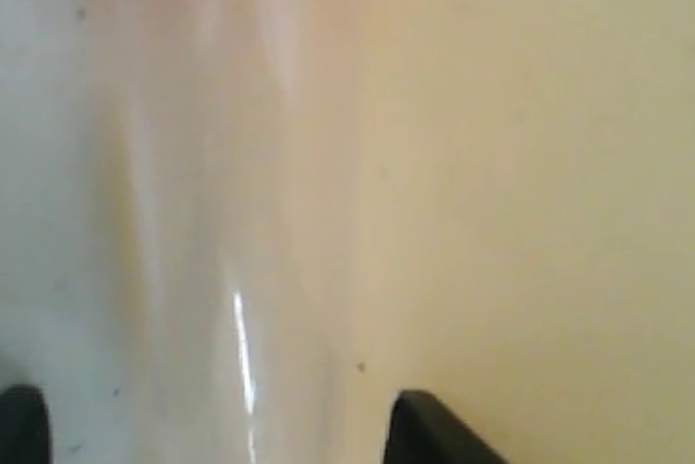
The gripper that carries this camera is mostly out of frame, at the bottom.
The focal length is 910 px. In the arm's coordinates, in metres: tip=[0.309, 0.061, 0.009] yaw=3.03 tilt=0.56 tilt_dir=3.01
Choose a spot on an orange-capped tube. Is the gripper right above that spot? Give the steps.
Orange-capped tube: pixel (232, 270)
Going straight down, the gripper lands at: (183, 415)
Error right in the image ≈ 0.006 m
Error up in the image ≈ 0.022 m
Image right, in the arm's axes = (cos(yaw), sin(yaw)) = (cos(3.03), sin(3.03)) = (-0.994, 0.111)
Image up, in the arm's axes = (-sin(yaw), cos(yaw)) = (-0.111, -0.994)
Move = error right × image right + error up × image up = 0.006 × (-0.994, 0.111) + 0.022 × (-0.111, -0.994) = (-0.008, -0.021) m
Target = tip + move = (0.309, 0.061) + (-0.008, -0.021) = (0.301, 0.040) m
Distance to move = √((-0.008)² + (-0.021)²) = 0.022 m
Lined up (within 0.02 m)? 0.022 ≥ 0.02, so no
